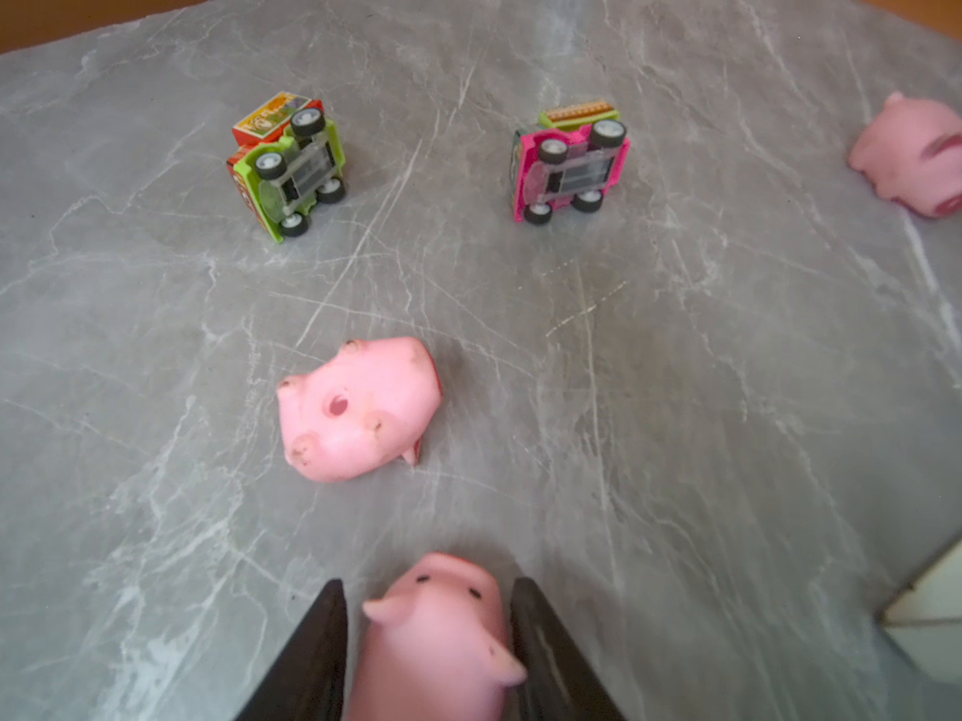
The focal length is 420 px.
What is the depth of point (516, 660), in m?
0.079
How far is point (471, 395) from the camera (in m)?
0.135
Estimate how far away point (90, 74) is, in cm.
23.5
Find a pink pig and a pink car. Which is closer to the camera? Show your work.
Pink pig: at (437, 671), depth ≈ 7.8 cm
Pink car: at (565, 169), depth ≈ 15.9 cm
Comparison: 7.8 < 15.9
Answer: pink pig
